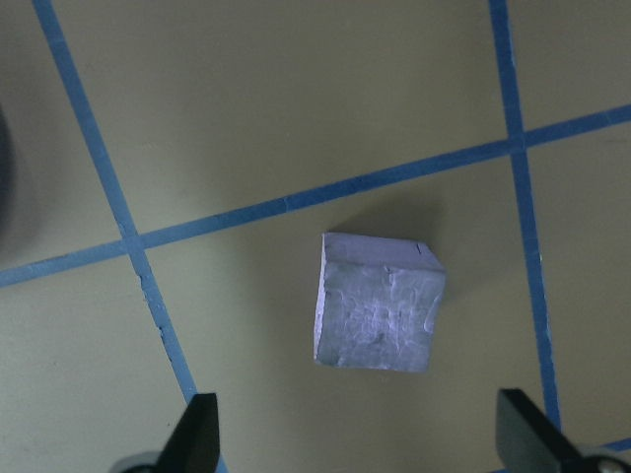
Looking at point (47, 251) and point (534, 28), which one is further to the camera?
point (47, 251)

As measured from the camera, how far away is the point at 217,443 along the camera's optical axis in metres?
0.143

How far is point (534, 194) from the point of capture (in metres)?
0.282

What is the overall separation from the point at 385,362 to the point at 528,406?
10.9cm

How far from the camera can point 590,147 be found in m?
0.275

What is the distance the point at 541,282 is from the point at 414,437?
0.140 m

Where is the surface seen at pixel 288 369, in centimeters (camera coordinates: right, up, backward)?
(-2.2, -9.1, -30.7)

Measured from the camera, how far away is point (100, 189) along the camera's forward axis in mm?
272

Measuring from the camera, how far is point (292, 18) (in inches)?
9.92

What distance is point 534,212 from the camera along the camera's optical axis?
0.934 feet

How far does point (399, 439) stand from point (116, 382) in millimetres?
199

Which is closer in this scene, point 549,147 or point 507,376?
point 549,147

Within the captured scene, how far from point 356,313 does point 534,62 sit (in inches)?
6.99

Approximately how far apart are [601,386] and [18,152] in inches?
16.09

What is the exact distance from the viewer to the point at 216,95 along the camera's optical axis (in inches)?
10.26

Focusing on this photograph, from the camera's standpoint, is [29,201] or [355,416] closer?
[29,201]

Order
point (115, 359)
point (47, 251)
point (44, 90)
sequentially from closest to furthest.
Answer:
point (44, 90), point (47, 251), point (115, 359)

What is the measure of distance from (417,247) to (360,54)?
0.378 feet

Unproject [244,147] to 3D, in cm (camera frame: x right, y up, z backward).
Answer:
(-4.5, 5.1, -26.9)

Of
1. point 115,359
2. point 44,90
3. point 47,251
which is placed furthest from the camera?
point 115,359

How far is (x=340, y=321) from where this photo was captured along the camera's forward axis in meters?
0.228

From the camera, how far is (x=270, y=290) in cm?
29.2

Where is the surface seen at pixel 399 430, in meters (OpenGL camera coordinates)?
(0.056, -0.139, -0.322)
